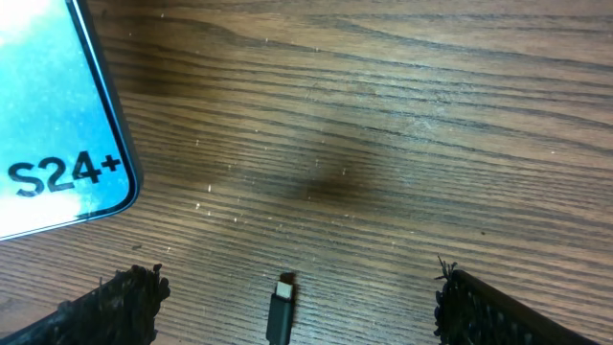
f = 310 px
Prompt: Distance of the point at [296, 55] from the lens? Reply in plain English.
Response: The point at [296, 55] has a depth from the camera of 14.2 cm.

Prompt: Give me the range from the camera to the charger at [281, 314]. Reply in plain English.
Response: By my estimate, the charger at [281, 314] is 14.3 cm from the camera.

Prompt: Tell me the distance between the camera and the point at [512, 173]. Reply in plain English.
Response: The point at [512, 173] lies at roughly 13.0 cm from the camera.

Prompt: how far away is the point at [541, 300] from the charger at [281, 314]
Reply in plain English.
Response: The direct distance between the charger at [281, 314] and the point at [541, 300] works out to 11.2 cm.

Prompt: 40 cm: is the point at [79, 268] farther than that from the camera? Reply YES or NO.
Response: NO

